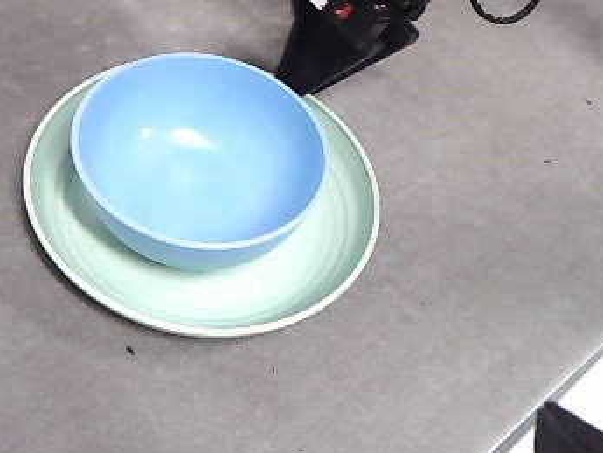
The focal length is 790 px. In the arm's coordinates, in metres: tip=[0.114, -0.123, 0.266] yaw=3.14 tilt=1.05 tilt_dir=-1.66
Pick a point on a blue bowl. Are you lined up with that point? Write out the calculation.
Blue bowl: at (198, 151)
Where the gripper would land if it went straight down: below the image
Gap right in the image ≈ -0.005 m
Gap up in the image ≈ 0.288 m
Image right, in the arm's axes = (cos(yaw), sin(yaw)) = (cos(3.14), sin(3.14)) = (-1.000, 0.002)
Image up, in the arm's axes = (-sin(yaw), cos(yaw)) = (-0.002, -1.000)
Move = gap right × image right + gap up × image up = -0.005 × (-1.000, 0.002) + 0.288 × (-0.002, -1.000) = (0.004, -0.288) m
Target = tip + move = (0.114, -0.123) + (0.004, -0.288) = (0.118, -0.411) m
Length of the move = √(0.004² + (-0.288)²) = 0.288 m
Lined up (within 0.02 m)? 0.288 ≥ 0.02, so no
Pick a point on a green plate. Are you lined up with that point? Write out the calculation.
Green plate: at (329, 229)
Where the gripper would land if it went straight down: below the image
Gap right in the image ≈ 0.074 m
Gap up in the image ≈ 0.240 m
Image right, in the arm's axes = (cos(yaw), sin(yaw)) = (cos(3.14), sin(3.14)) = (-1.000, 0.002)
Image up, in the arm's axes = (-sin(yaw), cos(yaw)) = (-0.002, -1.000)
Move = gap right × image right + gap up × image up = 0.074 × (-1.000, 0.002) + 0.240 × (-0.002, -1.000) = (-0.074, -0.240) m
Target = tip + move = (0.114, -0.123) + (-0.074, -0.240) = (0.040, -0.363) m
Length of the move = √((-0.074)² + (-0.240)²) = 0.251 m
Lined up (within 0.02 m)? 0.251 ≥ 0.02, so no
